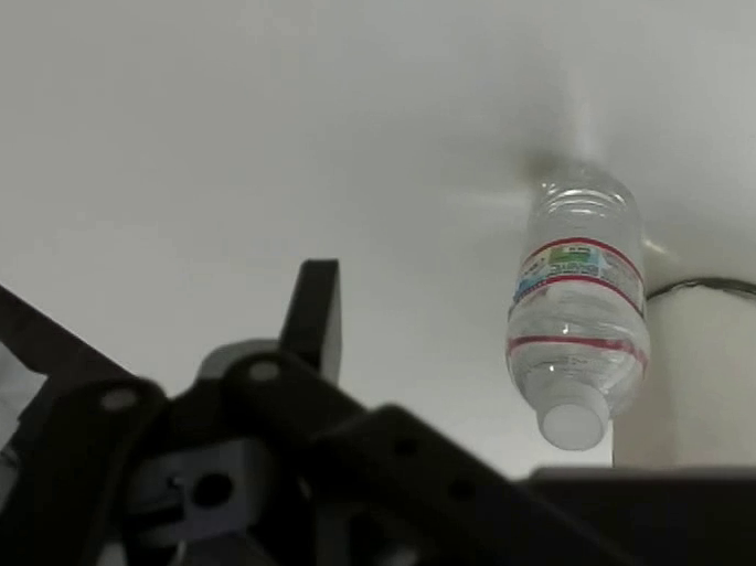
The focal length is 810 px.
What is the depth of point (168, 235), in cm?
57.3
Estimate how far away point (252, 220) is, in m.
0.550
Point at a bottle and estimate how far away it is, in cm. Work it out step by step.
Pixel: (578, 335)
Edge pixels: (512, 306), (643, 306)
Size in the image = 643 − 512 = 131 px
True size ≈ 5.9 cm
Depth = focal length × true size / size in the image = 810 × 5.9 / 131 = 36.5 cm
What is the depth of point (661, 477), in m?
0.097
